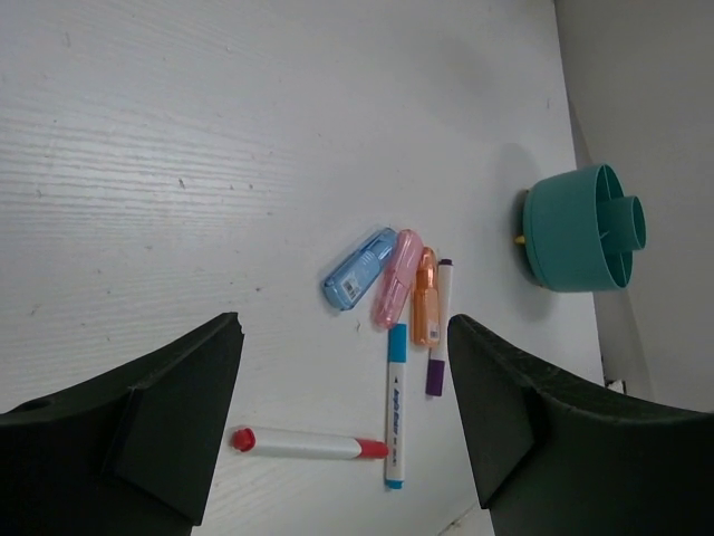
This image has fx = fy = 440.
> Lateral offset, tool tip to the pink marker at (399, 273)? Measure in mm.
38 mm right.
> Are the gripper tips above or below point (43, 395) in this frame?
Above.
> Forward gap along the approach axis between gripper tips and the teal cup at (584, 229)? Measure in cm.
24.4 cm.
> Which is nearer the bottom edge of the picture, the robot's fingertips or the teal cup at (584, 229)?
The robot's fingertips.
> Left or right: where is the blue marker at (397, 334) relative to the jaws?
Right.
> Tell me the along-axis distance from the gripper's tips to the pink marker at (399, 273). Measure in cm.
13.5 cm.
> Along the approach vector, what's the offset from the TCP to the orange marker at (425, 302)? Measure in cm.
12.9 cm.
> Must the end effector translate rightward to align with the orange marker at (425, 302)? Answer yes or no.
Yes.
